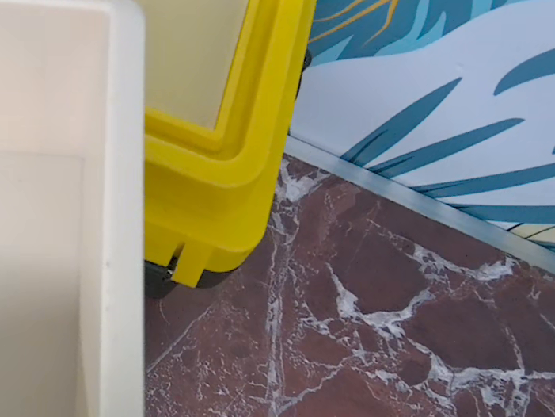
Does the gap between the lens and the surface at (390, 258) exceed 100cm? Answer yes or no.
No.
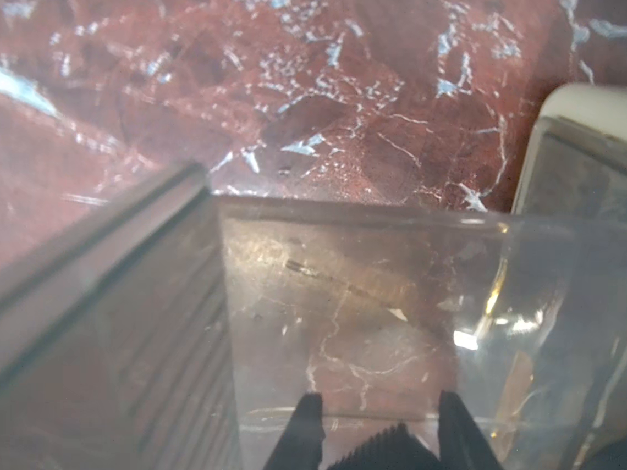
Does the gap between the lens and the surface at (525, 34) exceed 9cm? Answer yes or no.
Yes.
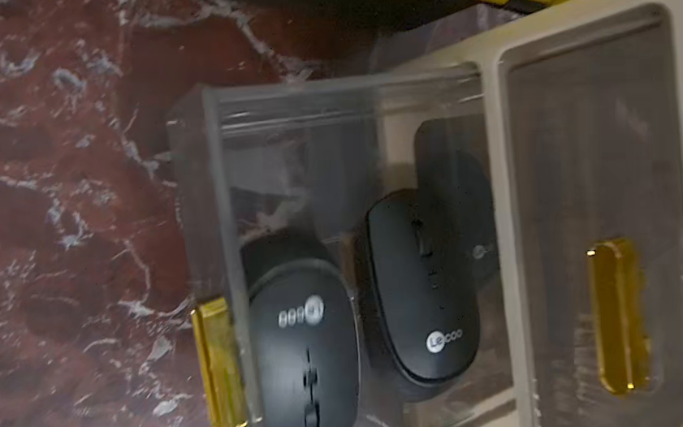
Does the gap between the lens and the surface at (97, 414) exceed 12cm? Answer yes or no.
Yes.
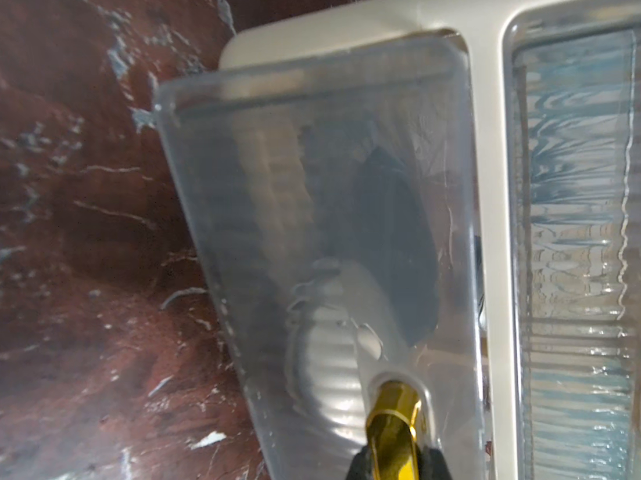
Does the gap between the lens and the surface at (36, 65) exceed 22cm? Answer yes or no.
No.
